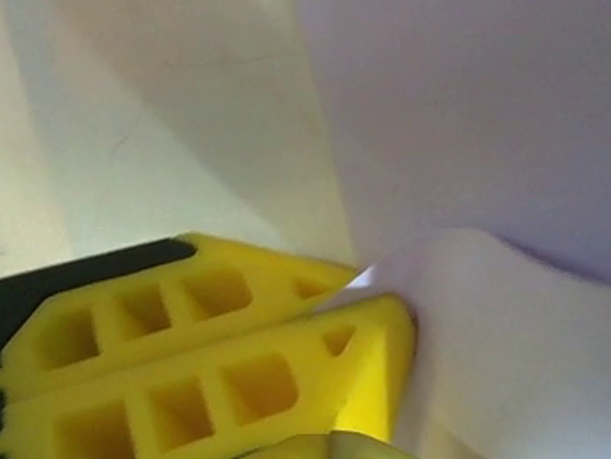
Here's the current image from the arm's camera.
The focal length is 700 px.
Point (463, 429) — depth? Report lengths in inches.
I'd estimate 4.7 in.
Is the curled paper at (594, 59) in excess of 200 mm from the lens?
No.
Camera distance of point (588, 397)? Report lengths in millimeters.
That's 97 mm.
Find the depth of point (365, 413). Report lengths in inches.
Estimated at 4.3 in.
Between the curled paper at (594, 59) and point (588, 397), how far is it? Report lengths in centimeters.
Roughly 4.6 cm.
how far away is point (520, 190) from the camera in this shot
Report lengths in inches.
Maybe 3.7 in.
